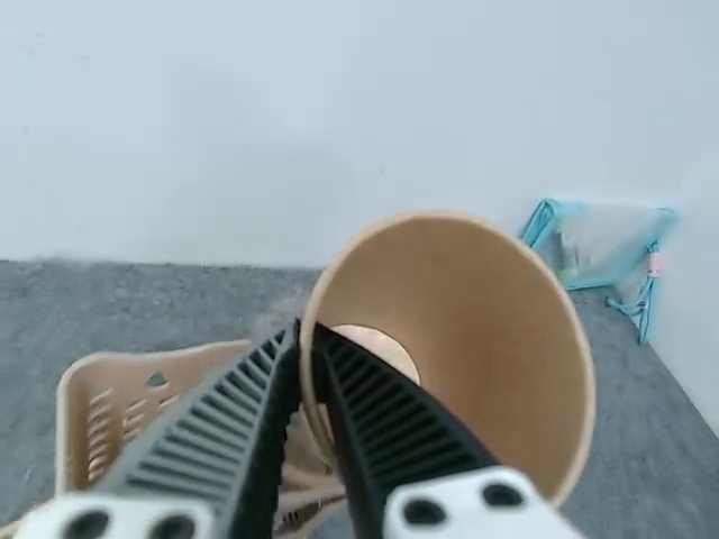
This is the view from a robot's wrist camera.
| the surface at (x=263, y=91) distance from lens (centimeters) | 38 |
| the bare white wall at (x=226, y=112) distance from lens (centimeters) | 38 |
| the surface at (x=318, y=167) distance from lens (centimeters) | 44 |
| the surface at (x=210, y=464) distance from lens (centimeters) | 9 |
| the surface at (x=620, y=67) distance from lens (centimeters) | 43 |
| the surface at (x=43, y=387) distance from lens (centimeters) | 37 |
